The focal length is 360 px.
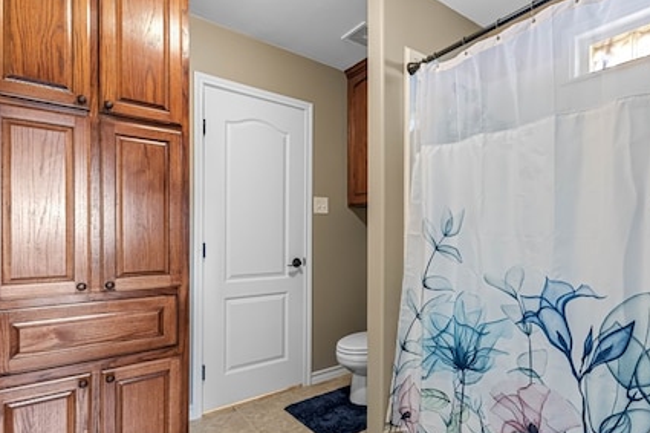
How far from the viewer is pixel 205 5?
2.28 m

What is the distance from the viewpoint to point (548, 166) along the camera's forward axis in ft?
3.91

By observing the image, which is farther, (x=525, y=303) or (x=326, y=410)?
(x=326, y=410)

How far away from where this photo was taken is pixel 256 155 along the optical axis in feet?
8.56

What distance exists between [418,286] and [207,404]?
1.62m

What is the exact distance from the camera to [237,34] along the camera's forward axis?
8.42 feet

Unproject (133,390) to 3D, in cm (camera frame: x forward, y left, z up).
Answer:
(164, 84, -78)

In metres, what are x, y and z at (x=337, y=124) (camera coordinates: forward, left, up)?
(3.00, -0.12, 0.73)

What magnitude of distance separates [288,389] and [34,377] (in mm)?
1596

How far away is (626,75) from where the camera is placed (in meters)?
1.02

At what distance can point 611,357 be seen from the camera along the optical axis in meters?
1.00

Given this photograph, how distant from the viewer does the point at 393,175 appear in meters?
1.87

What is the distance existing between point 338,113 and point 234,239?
4.37 feet

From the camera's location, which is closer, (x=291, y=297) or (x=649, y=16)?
(x=649, y=16)

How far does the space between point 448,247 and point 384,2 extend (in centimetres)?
126

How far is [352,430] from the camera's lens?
6.67 ft

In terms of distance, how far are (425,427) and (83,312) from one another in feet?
5.11

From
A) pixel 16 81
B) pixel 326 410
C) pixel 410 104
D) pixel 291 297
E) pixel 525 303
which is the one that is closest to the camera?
pixel 525 303

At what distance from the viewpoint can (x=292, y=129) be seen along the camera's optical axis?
2.76m

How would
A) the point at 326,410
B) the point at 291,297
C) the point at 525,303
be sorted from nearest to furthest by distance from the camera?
the point at 525,303 → the point at 326,410 → the point at 291,297

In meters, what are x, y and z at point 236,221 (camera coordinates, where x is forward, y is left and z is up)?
(2.53, 0.59, -0.04)

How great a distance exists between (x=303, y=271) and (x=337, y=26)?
1.70m
